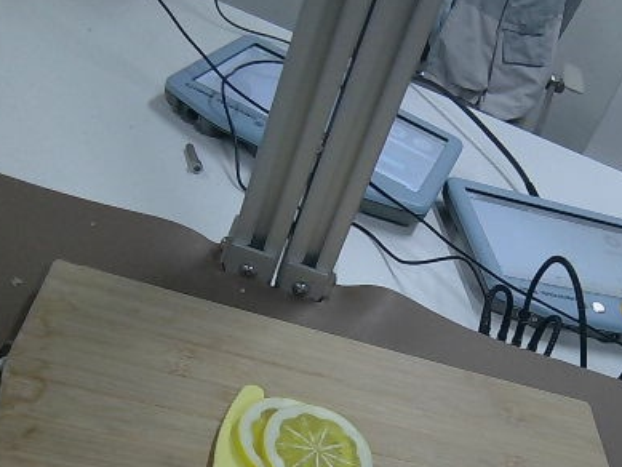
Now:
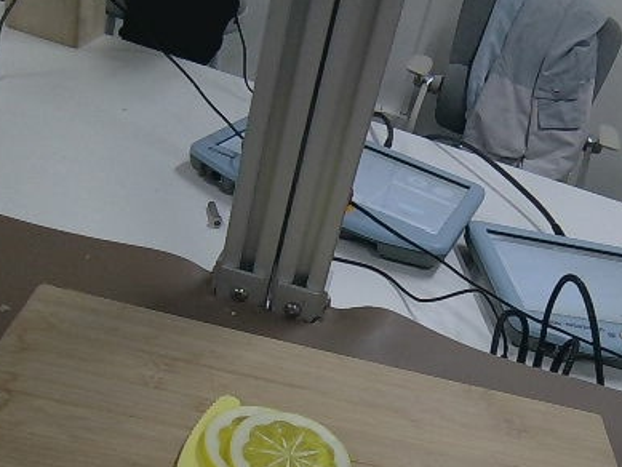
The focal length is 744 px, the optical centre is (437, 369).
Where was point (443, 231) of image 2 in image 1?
[424, 188]
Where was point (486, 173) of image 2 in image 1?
[461, 121]
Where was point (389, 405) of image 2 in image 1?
[400, 393]
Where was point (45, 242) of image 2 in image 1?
[48, 205]
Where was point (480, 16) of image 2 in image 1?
out of view
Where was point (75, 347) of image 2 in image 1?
[100, 331]
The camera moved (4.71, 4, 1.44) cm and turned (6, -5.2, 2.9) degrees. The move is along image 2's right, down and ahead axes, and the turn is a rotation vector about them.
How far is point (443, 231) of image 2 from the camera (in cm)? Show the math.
Same point in image 1: (424, 188)
Lens distortion: small
Corrected for the turn = (424, 188) rotated by (-6, 5.2, -2.9) degrees = (484, 268)
Parallax in x = 484 - 443 = 41 px
Pixels from centre = 484 - 437 = 47 px
Depth = (focal length × move right - pixels from centre × move ahead) / parallax = (744 × 4.71 - 47 × 1.44) / 41 = (3504.24 - 67.68) / 41 = 3436.56 / 41 = 83.8 cm
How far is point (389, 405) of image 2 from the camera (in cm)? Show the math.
Same point in image 1: (400, 393)
Lens distortion: small
Corrected for the turn = (400, 393) rotated by (-6, 5.2, -2.9) degrees = (471, 472)
Parallax in x = 471 - 389 = 82 px
Pixels from centre = 471 - 437 = 34 px
Depth = (focal length × move right - pixels from centre × move ahead) / parallax = (744 × 4.71 - 34 × 1.44) / 82 = (3504.24 - 48.96) / 82 = 3455.28 / 82 = 42.1 cm
